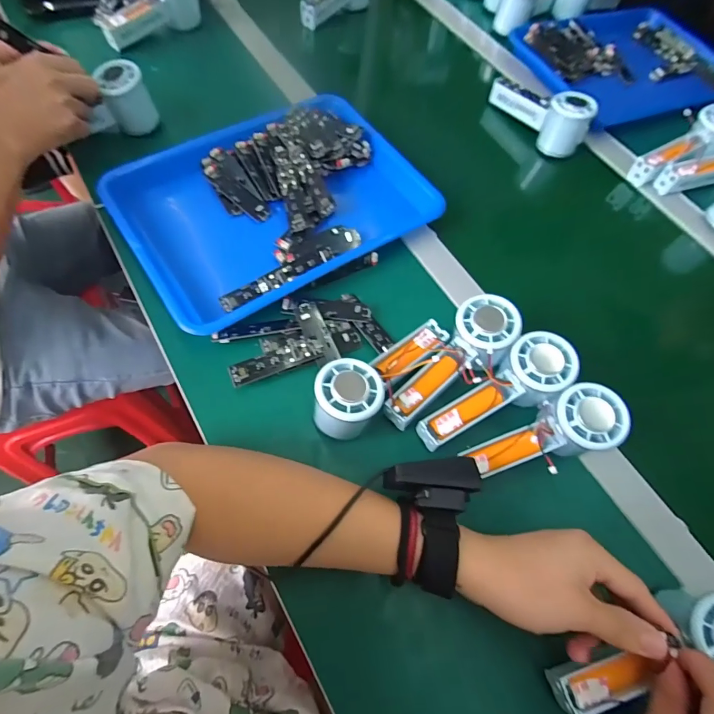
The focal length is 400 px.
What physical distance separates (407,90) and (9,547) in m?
1.109

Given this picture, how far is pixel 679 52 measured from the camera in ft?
2.379

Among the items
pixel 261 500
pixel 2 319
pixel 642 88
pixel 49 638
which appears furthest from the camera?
pixel 642 88

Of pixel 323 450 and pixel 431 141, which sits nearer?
pixel 323 450

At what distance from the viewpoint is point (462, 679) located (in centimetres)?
30.5

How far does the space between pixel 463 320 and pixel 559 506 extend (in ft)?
0.633

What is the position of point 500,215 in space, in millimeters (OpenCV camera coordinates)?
(350, -342, 1027)

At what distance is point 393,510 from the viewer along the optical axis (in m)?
0.289

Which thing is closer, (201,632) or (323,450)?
(323,450)

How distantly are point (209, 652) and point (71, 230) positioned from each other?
72.7 cm

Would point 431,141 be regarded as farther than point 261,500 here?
Yes

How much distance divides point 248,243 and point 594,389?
1.263ft

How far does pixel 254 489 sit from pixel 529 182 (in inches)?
24.03

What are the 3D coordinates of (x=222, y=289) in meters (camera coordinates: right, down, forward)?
(-0.149, -0.073, 0.444)

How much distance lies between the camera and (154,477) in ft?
0.849

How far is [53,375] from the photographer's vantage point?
56.6 cm

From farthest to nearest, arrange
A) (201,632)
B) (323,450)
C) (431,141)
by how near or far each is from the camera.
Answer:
(431,141)
(201,632)
(323,450)

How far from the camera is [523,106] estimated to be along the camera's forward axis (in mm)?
606

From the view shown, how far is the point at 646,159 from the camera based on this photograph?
55.5 cm

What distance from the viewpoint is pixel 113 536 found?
21.0cm

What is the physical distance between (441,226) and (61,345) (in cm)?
88.2

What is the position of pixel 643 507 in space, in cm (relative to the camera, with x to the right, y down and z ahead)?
(26.7, 14.2, 37.8)

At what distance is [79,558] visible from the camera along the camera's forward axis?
0.612 ft
